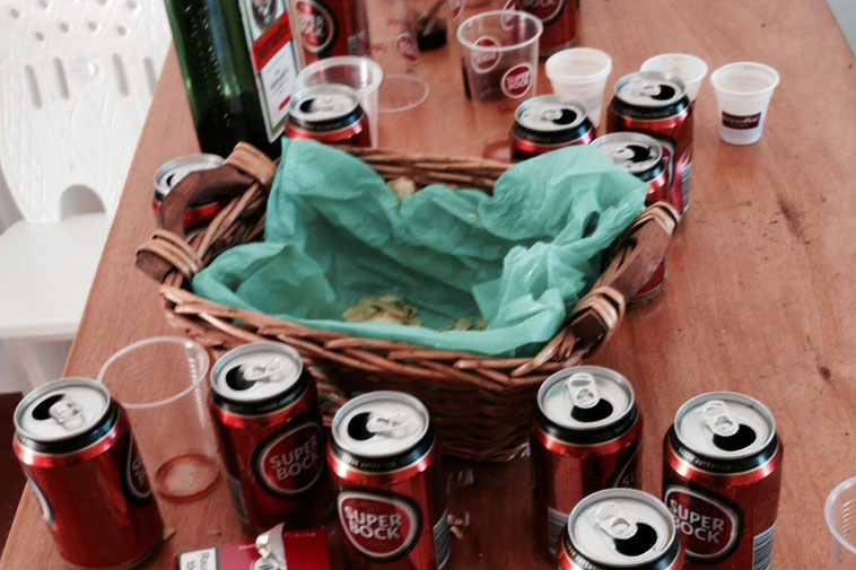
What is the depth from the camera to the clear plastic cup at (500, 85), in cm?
144.6
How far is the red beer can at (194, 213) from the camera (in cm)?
116.7
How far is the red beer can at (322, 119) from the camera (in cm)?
117.4
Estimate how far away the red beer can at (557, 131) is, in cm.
113.0
